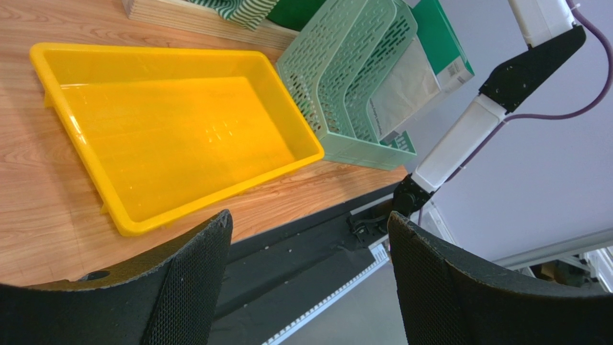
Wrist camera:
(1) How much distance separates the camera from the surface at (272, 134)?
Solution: 61.6 cm
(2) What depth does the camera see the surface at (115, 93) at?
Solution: 44.2 cm
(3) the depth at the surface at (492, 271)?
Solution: 7.8 cm
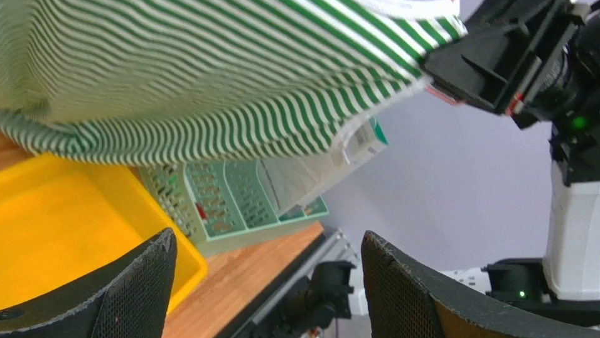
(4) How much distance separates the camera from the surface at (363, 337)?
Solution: 83.1 cm
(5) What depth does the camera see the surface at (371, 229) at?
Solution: 92.8 cm
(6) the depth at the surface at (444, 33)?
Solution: 30.7 cm
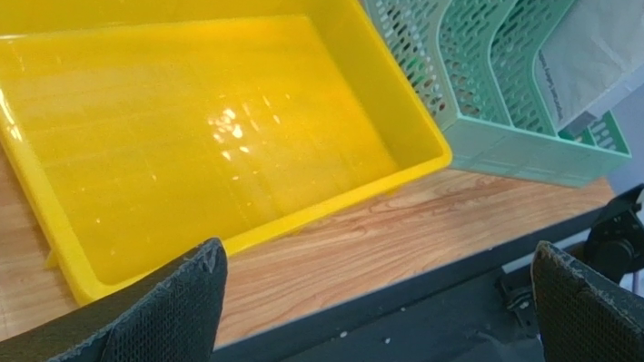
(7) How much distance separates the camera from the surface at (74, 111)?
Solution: 46.3 cm
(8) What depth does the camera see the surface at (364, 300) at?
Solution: 52.3 cm
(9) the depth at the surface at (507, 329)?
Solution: 59.1 cm
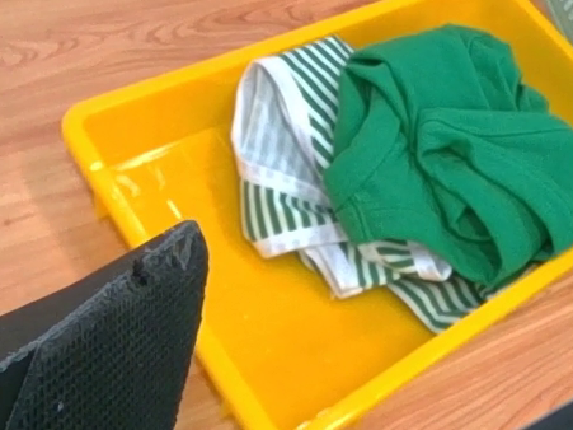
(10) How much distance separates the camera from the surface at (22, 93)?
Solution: 59.8 cm
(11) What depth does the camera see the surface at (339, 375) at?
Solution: 51.9 cm
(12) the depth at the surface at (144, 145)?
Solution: 57.1 cm
